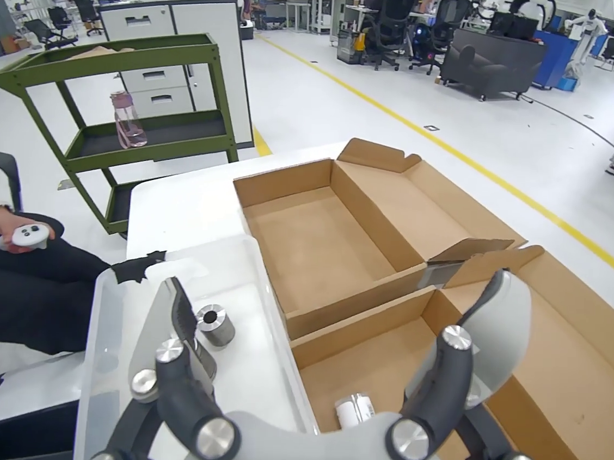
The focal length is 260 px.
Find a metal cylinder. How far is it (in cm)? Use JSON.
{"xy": [215, 323], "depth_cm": 32.0}
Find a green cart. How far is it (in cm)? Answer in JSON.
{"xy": [148, 55], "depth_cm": 78.5}
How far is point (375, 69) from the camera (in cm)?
337.4
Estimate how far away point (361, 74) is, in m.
3.175
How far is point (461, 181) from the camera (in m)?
1.626
